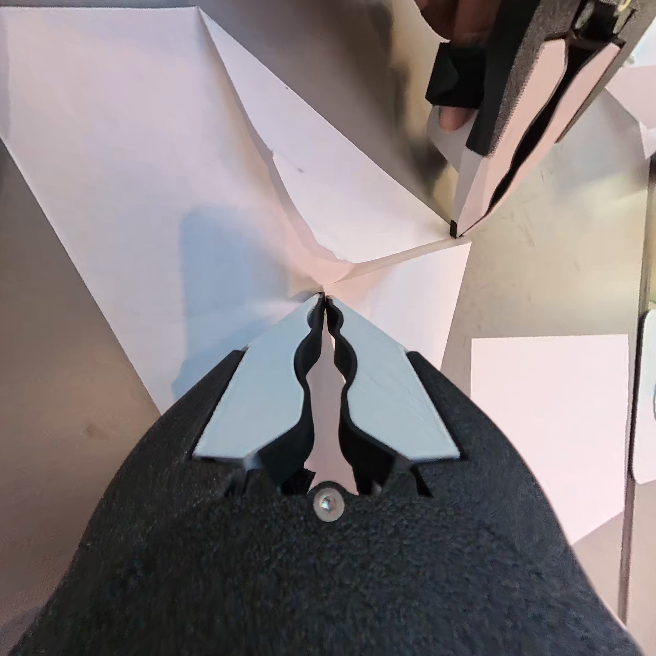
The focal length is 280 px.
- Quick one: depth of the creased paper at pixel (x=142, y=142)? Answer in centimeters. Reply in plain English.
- From the viewpoint of this photo, the creased paper at pixel (x=142, y=142) is 11.7 centimeters away.
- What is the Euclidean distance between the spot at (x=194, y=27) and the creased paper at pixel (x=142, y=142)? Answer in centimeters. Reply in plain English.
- As the crow flies, the spot at (x=194, y=27) to the creased paper at pixel (x=142, y=142) is 6.0 centimeters.
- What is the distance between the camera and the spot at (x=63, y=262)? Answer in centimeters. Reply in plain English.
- Measured from the camera, the spot at (x=63, y=262) is 10.7 centimeters away.
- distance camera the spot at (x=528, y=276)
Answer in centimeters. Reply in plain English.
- Along the camera's viewing axis, the spot at (x=528, y=276) is 24.3 centimeters out.
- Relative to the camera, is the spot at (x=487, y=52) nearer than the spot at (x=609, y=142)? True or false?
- true
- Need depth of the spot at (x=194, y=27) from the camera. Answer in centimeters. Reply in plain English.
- The distance between the lens and the spot at (x=194, y=27) is 12.4 centimeters.
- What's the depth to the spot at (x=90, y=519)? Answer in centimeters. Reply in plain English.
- The distance between the lens and the spot at (x=90, y=519) is 11.1 centimeters.
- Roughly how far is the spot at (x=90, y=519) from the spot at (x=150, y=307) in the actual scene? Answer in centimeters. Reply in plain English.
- From the spot at (x=90, y=519) to the spot at (x=150, y=307) it is 8.8 centimeters.
